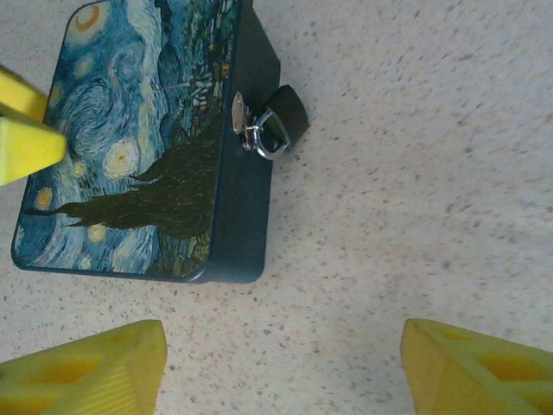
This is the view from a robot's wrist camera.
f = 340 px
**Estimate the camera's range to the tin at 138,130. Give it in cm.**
17.9 cm

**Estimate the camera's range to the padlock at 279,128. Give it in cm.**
19.9 cm

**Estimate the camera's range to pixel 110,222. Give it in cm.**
17.0 cm

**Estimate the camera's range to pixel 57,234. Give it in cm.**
18.0 cm

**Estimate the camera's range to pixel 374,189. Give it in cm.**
20.7 cm

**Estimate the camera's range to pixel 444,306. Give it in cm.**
18.0 cm

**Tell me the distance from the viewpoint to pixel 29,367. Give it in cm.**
6.7 cm

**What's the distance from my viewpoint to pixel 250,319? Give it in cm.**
21.2 cm

